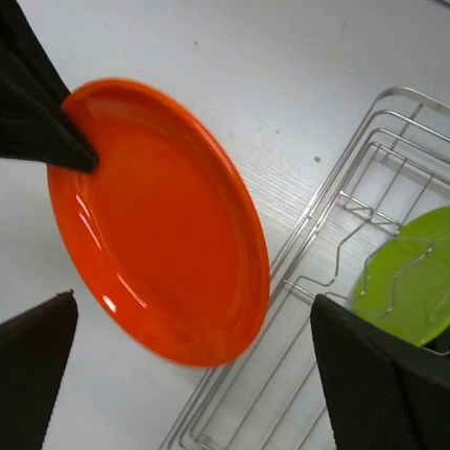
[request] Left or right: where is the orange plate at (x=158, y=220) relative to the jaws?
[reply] left
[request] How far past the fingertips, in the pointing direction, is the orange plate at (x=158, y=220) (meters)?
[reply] ~0.065 m
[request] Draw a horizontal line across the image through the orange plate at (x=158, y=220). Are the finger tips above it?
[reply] no
